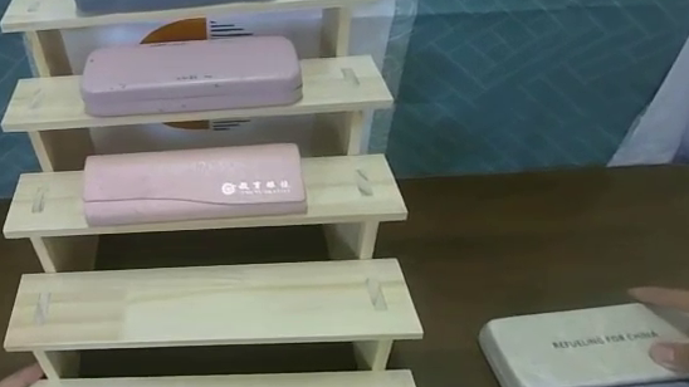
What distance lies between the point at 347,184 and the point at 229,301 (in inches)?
5.19

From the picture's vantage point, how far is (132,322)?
0.43 meters

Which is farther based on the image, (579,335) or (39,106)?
(579,335)

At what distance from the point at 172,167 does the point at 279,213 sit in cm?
8.5

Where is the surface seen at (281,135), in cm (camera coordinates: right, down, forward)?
(-6.5, -6.8, 64.7)

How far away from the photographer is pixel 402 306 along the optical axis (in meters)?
0.47

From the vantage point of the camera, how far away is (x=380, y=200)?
46.4 centimetres

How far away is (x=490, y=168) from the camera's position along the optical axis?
74.2 centimetres

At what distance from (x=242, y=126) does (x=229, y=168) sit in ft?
0.71

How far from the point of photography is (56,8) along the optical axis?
1.416 ft

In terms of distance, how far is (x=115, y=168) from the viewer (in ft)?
1.36

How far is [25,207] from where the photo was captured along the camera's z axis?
41.9 centimetres

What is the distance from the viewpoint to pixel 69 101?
0.43m

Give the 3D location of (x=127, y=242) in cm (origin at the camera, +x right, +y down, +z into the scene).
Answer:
(-22.4, 6.2, 60.9)

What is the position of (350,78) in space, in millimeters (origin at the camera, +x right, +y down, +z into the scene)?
(6, -99, 474)

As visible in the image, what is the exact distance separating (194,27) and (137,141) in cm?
15.9

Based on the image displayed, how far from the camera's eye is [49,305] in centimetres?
42.7

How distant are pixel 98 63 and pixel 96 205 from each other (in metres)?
0.12

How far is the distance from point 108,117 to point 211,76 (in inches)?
3.42
